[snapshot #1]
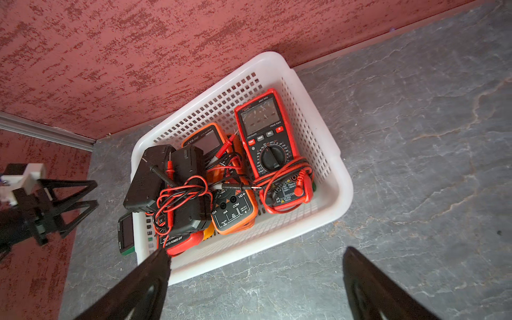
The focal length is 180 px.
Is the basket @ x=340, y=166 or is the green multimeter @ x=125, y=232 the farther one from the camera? green multimeter
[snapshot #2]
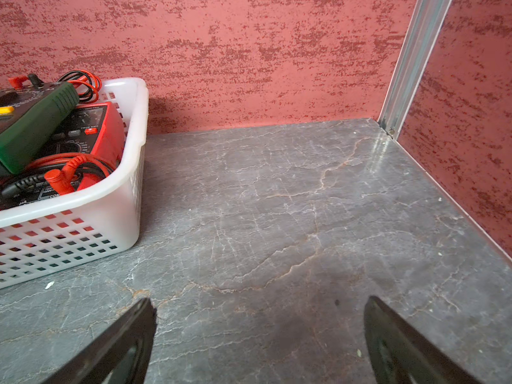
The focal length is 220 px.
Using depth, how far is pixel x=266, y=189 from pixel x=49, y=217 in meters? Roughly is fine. 0.22
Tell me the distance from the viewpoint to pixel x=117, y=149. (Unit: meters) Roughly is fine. 0.26
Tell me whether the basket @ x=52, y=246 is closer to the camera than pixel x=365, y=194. yes
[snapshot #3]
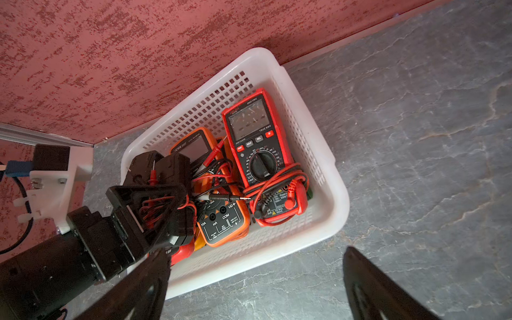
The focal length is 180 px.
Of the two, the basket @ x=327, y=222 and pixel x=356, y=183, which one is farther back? pixel x=356, y=183
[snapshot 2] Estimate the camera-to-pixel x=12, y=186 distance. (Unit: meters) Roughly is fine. 0.16
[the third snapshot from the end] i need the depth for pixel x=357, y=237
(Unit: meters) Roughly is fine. 0.28
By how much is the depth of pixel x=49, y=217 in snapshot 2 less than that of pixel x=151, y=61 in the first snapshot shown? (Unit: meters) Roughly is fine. 0.22
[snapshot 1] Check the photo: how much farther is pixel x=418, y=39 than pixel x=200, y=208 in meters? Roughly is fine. 0.07
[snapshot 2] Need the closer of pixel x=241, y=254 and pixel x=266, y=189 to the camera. pixel x=241, y=254
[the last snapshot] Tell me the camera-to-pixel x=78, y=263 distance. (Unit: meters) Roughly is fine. 0.16
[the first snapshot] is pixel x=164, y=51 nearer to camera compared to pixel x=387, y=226 no
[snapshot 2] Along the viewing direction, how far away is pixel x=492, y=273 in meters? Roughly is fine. 0.20
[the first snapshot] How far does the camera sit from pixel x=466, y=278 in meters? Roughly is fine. 0.22
